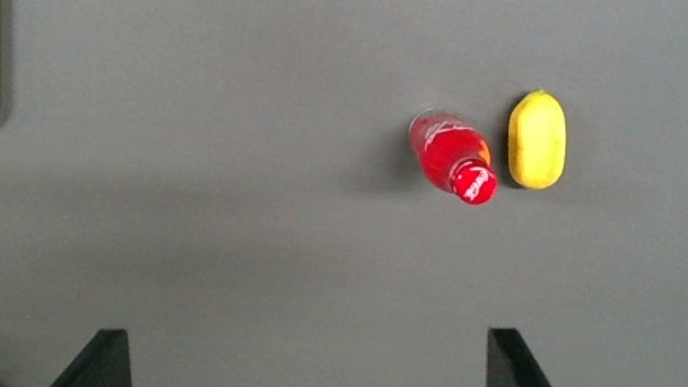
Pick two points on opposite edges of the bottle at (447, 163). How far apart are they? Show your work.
Real size ~ 5.2 cm
Edges: (431, 183), (475, 131)
Size in pixels = sqrt((475 - 431)**2 + (183 - 131)**2) = 68 px
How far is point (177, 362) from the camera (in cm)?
60.2
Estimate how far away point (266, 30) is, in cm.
55.0
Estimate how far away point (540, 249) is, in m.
0.580
